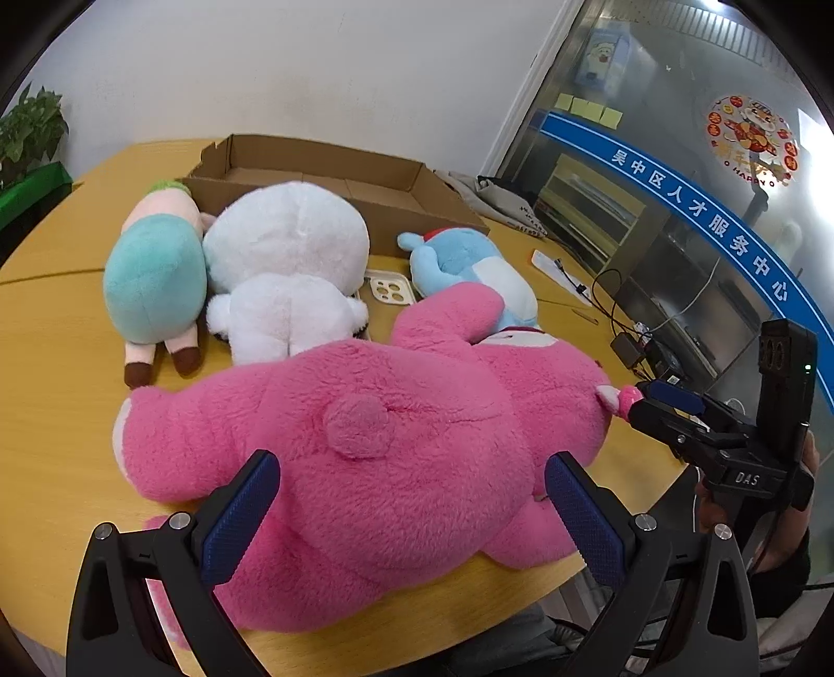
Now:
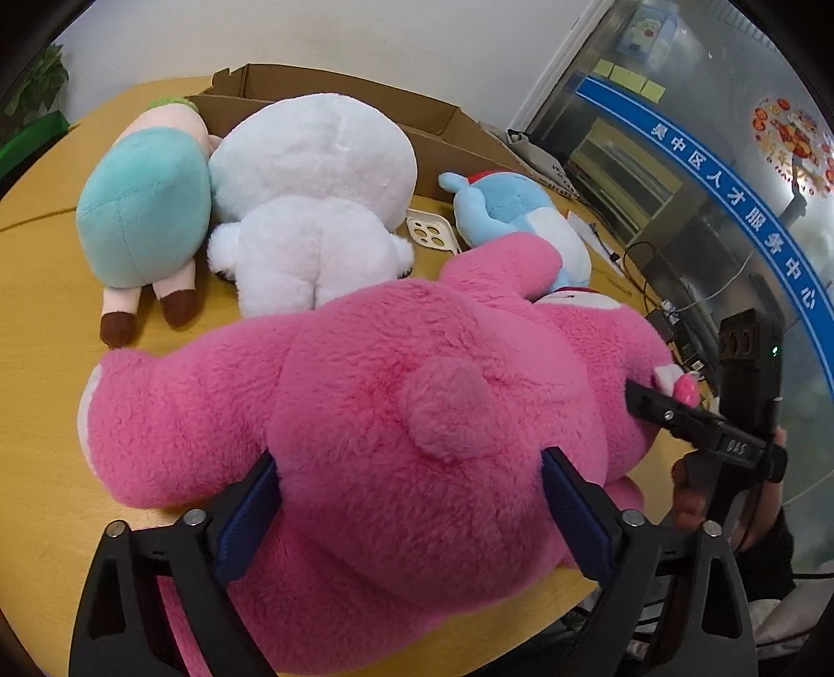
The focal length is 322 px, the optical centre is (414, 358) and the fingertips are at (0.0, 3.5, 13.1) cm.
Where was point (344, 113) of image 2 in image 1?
[303, 203]
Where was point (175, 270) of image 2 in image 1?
[182, 331]
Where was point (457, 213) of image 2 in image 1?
[413, 270]
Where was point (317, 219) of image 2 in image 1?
[287, 292]
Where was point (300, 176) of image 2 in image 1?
[272, 259]
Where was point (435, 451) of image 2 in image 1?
[341, 450]
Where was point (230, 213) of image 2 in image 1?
[221, 286]
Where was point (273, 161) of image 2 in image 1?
[251, 247]
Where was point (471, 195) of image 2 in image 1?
[423, 252]
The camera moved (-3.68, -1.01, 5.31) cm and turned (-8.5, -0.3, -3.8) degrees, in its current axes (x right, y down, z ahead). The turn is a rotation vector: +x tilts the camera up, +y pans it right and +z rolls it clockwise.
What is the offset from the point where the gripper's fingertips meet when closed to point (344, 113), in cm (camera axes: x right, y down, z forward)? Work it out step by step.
Match in image 1: (303, 203)
Lens distortion: large, but it has little effect on this depth
With the camera's turn undone = (303, 203) rotated by (8.5, 0.3, 3.8) degrees = (308, 132)
Parallax in x = 308 − 344 = -36 px
Pixels from centre = 308 − 414 = -106 px
Depth = (focal length × move right − pixels from centre × move ahead) / parallax = (322 × (-3.68) − (-106) × 5.31) / (-36) = (-1184.96 − (-562.86)) / (-36) = -622.1 / (-36) = 17.3 cm
Right of the camera ≈ -5.0 cm
Down from the camera ≈ -17.2 cm
From the fingertips = (right, down, depth) − fingertips = (-5.0, -17.2, 17.3) − (0.0, 3.5, 13.1) = (-5.0, -20.7, 4.2) cm
Between the fingers? no
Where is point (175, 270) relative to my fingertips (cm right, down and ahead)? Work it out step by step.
Match in image 1: (182, 331)
Lens distortion: too large to triangulate
Estimated depth ≈ 15.2 cm
Right of the camera ≈ -14.8 cm
Down from the camera ≈ -5.4 cm
From the fingertips = (right, down, depth) − fingertips = (-14.8, -5.4, 15.2) − (0.0, 3.5, 13.1) = (-14.8, -8.9, 2.1) cm
Between the fingers? no
